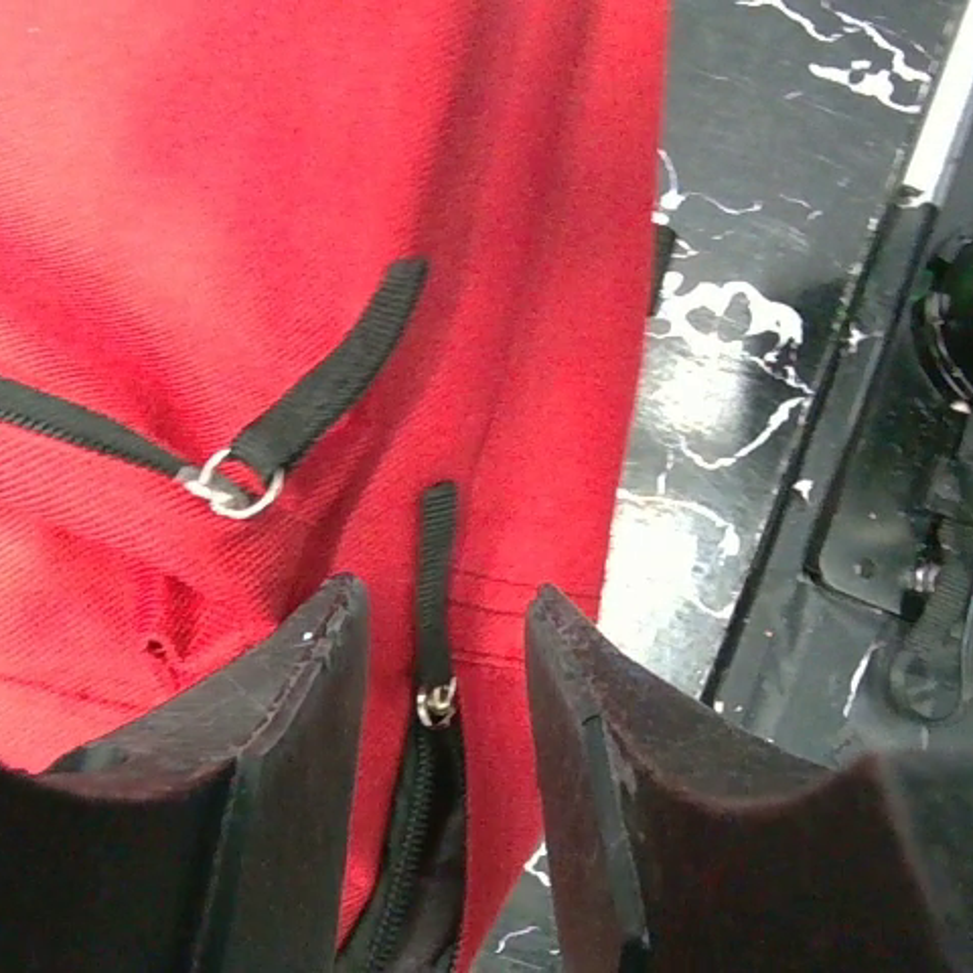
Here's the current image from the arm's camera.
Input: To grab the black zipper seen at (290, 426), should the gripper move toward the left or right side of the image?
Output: Left.
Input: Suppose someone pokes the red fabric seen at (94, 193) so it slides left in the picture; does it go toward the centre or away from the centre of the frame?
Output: Away from the centre.
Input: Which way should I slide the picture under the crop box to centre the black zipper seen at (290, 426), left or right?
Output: Right.
